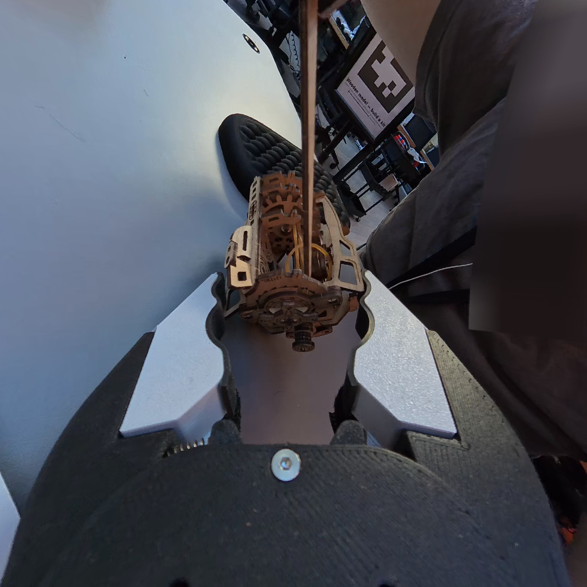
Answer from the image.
What depth would a depth sensor at the camera report for the spot at pixel (x=260, y=207)?
138 mm

Can you tell me whether the spot at pixel (x=517, y=416) or the black square fiducial marker at (x=378, y=79) is closer to the camera?
the spot at pixel (x=517, y=416)

Does the spot at pixel (x=247, y=341) lie beyond 65 mm of the camera?
yes

